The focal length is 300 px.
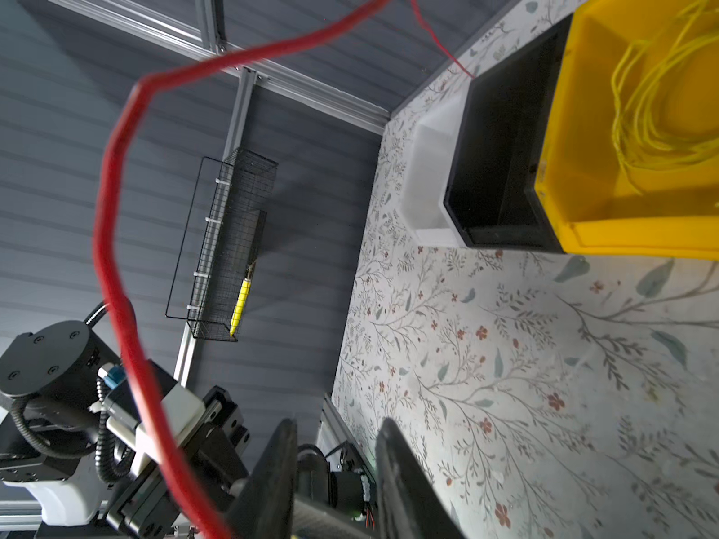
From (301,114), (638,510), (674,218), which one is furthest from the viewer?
(301,114)

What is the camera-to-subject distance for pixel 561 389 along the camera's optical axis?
28.9 cm

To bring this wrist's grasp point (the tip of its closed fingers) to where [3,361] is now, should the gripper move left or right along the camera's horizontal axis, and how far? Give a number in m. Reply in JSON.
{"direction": "left", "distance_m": 0.251}

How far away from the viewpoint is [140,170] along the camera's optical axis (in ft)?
2.137

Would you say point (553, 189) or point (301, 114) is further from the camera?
point (301, 114)

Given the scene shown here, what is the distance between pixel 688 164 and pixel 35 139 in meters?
0.987

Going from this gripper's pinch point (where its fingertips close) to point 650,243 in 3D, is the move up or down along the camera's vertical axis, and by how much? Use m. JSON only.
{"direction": "up", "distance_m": 0.065}

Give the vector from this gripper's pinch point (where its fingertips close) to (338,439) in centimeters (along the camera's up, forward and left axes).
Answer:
(-31.6, 60.5, 4.4)

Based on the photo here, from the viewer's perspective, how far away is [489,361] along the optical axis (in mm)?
366

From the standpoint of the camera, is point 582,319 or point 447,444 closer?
point 582,319

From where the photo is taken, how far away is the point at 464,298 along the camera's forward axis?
16.60 inches

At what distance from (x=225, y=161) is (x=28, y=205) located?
40.4cm

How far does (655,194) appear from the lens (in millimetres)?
249

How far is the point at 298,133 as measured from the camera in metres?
0.784

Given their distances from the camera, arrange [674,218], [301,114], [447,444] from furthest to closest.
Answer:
[301,114]
[447,444]
[674,218]

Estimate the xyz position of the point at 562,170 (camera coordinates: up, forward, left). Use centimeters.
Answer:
(7.5, 25.4, -16.1)

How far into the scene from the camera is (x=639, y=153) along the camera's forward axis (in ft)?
0.821

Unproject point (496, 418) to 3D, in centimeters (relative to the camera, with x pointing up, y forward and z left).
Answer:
(-15.0, 34.2, -14.6)

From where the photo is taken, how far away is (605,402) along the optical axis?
25.7 cm

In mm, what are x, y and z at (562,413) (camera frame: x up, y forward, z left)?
(-118, 284, -177)

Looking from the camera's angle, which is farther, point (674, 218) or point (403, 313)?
point (403, 313)

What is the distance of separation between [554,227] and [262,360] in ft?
2.321

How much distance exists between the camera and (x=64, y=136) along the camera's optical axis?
0.596 metres

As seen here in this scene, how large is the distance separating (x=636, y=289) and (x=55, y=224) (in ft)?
3.074

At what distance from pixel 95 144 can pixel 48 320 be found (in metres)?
0.371

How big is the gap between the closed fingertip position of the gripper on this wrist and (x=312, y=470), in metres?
0.025

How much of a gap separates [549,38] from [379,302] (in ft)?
1.554
